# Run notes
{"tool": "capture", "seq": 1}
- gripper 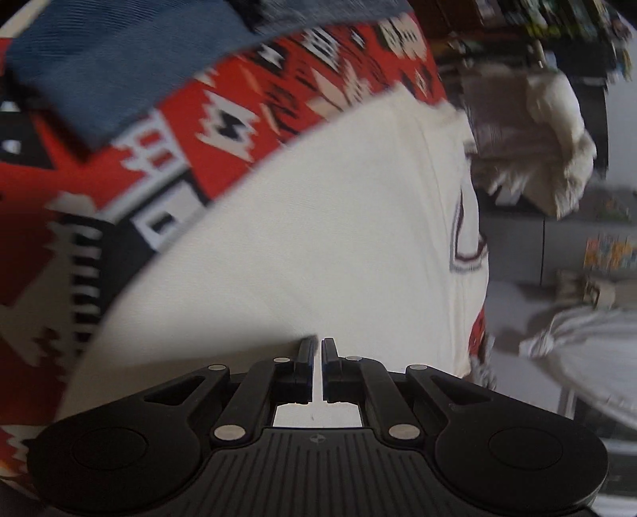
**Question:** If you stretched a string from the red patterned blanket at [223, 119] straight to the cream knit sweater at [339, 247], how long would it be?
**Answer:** ~9.8 centimetres

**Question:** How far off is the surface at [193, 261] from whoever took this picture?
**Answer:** ~11.3 centimetres

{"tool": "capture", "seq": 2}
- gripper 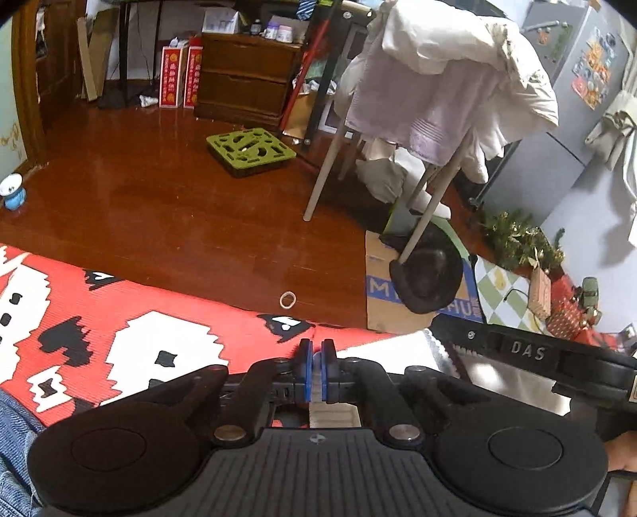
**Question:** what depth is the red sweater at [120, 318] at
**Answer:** ~14.4 centimetres

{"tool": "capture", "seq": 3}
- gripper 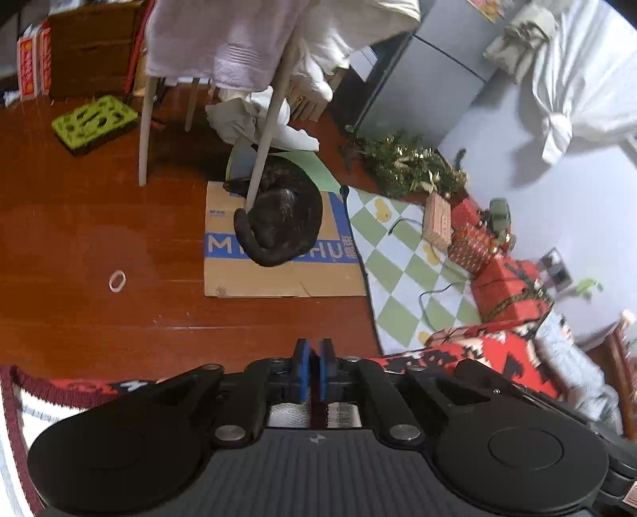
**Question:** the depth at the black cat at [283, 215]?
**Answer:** ~73.6 centimetres

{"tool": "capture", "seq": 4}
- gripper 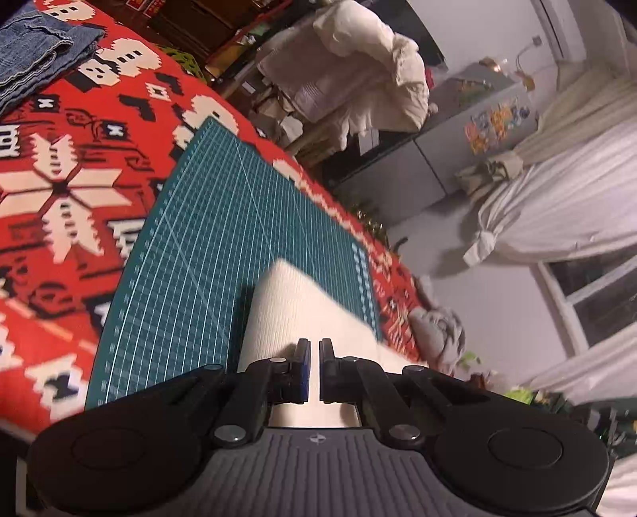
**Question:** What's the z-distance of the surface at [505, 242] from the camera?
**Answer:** ~129.9 centimetres

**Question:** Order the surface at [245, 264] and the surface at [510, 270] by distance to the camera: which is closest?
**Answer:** The surface at [245, 264]

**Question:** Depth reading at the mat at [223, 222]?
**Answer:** ~22.4 centimetres

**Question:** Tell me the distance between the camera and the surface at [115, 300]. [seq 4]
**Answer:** ~12.9 centimetres

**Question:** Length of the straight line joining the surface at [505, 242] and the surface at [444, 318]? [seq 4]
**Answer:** ~116.2 centimetres

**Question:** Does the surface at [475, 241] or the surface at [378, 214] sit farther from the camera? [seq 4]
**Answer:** The surface at [378, 214]

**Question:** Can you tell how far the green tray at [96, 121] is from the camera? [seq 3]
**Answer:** ~72.0 centimetres

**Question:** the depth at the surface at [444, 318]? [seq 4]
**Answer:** ~45.6 centimetres

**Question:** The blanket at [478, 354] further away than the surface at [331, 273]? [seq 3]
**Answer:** No

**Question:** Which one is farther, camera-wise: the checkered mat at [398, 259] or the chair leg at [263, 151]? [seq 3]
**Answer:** The checkered mat

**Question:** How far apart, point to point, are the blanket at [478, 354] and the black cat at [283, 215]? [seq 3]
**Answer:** ~61.0 centimetres

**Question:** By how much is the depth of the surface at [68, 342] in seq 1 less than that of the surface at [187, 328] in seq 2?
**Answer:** 7.8 centimetres

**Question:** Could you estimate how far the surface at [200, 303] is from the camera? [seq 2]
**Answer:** ~16.8 centimetres

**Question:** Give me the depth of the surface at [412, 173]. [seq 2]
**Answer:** ~117.0 centimetres

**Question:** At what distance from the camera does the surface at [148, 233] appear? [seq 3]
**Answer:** ~67.1 centimetres

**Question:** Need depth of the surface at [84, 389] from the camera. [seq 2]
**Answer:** ~11.3 centimetres

